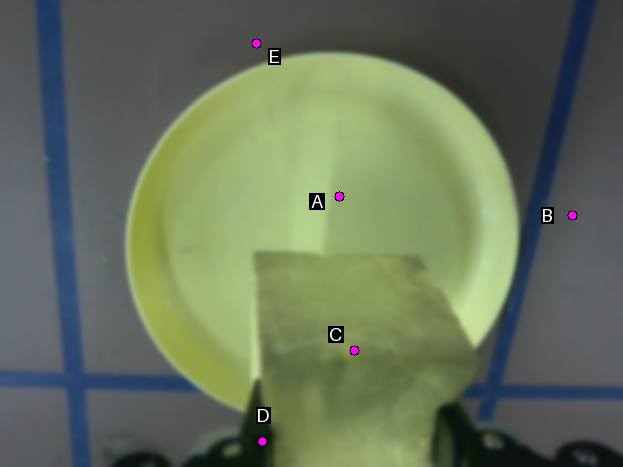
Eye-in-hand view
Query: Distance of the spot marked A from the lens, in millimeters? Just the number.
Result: 222
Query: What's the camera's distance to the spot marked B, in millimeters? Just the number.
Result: 238
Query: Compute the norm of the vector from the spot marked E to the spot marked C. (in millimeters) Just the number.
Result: 146
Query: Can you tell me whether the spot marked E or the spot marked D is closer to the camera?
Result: spot marked D
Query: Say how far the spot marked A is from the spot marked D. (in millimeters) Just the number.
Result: 128
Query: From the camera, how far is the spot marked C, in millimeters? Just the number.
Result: 116
